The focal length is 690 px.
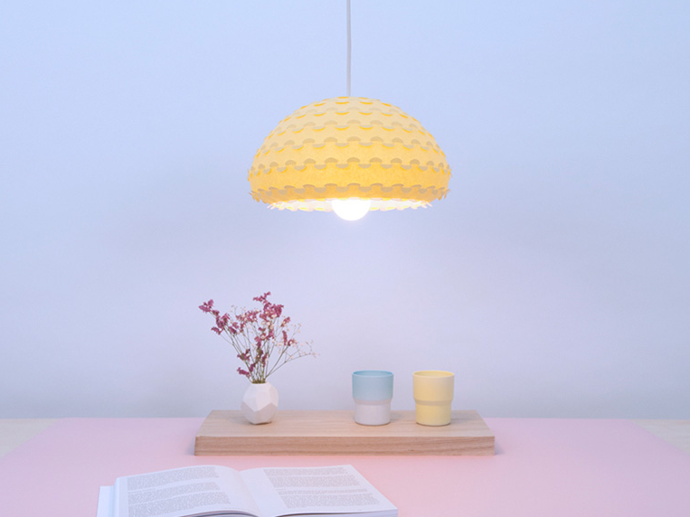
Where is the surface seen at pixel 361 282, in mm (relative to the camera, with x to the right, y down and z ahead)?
(53, 77, 2243)

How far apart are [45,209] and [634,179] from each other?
1.92 metres

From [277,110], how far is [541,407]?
1298 millimetres

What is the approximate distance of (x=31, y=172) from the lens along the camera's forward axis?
2221 millimetres

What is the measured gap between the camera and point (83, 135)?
87.6 inches

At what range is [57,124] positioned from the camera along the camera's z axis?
2220mm

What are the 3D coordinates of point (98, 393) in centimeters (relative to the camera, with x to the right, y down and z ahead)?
(-80, 44, 225)

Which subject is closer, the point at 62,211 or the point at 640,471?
the point at 640,471

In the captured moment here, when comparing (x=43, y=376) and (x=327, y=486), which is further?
(x=43, y=376)

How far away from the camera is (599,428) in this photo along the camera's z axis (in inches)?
77.1

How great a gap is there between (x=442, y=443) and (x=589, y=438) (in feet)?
1.45

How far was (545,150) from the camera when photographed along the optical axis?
2242 mm

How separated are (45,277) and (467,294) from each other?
4.49 ft

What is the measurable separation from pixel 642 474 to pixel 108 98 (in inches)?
73.6

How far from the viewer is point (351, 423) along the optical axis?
6.02 ft

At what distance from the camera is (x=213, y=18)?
7.31 ft

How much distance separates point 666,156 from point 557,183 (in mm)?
370

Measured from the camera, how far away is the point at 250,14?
7.32 feet

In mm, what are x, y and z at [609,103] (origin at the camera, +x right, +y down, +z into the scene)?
(870, -512, 2237)

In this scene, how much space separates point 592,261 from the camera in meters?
2.25

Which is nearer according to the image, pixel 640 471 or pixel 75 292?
pixel 640 471
